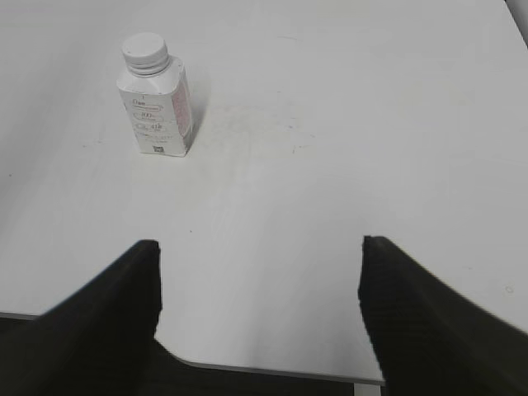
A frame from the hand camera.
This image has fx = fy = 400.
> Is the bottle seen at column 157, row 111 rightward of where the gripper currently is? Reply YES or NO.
NO
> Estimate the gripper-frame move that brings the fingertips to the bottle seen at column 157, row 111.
left: 3.8 inches; down: 1.0 inches; forward: 11.3 inches
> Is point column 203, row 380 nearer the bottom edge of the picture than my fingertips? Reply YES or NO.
YES
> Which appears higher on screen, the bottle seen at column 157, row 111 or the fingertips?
the bottle seen at column 157, row 111
